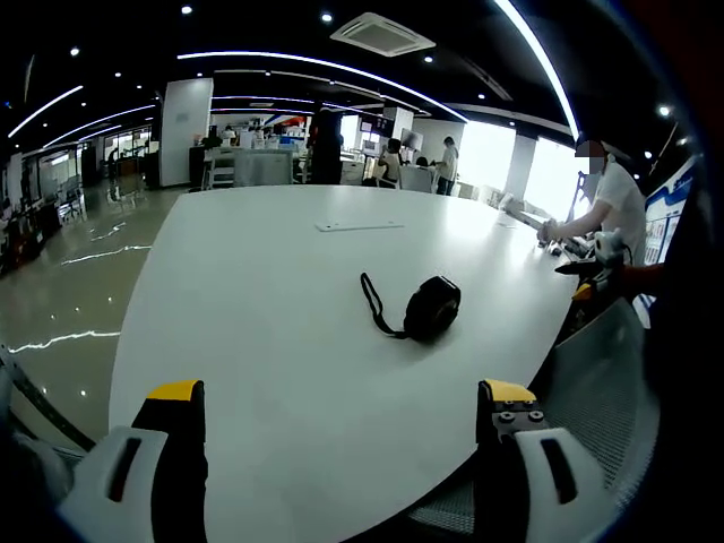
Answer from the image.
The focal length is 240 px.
(1) Tell me the distance from the viewpoint to the surface at (460, 131). Answer in a sentence.
Solution: Measured from the camera, the surface at (460, 131) is 17.1 ft away.
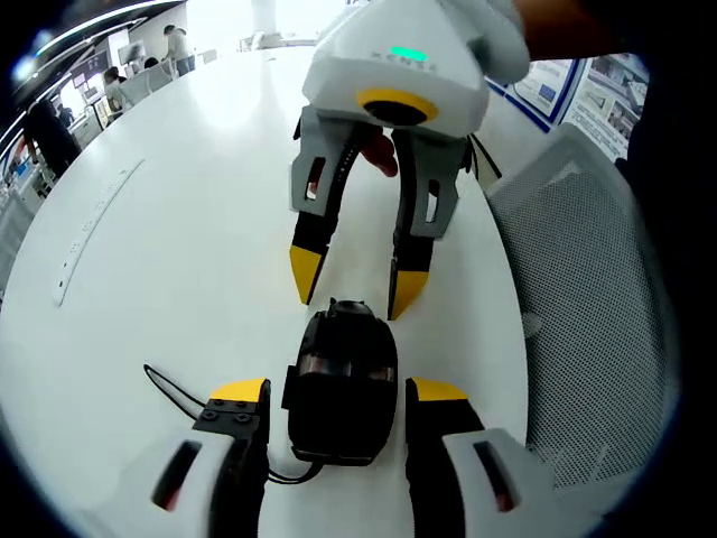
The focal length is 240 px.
(2) Tell me the distance from the viewpoint to the surface at (179, 231). Answer in a sentence.
Solution: Measured from the camera, the surface at (179, 231) is 0.7 ft away.
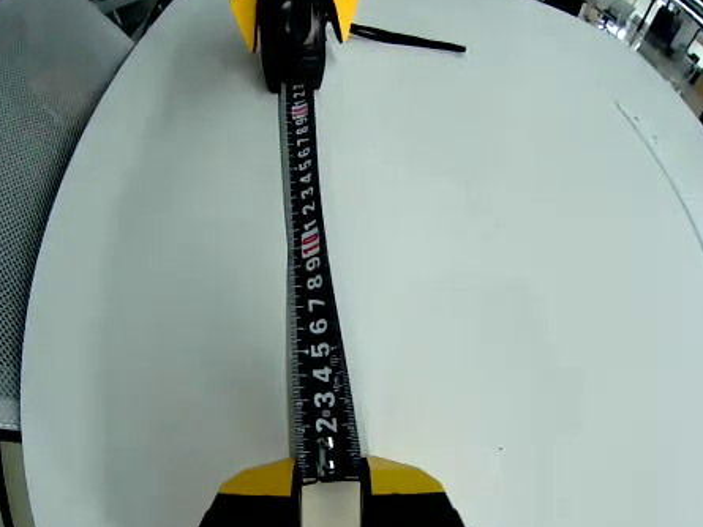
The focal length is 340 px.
(3) Tell me the distance from the viewpoint to the surface at (217, 261). Answer in a sentence.
Solution: Measured from the camera, the surface at (217, 261) is 0.5 ft away.
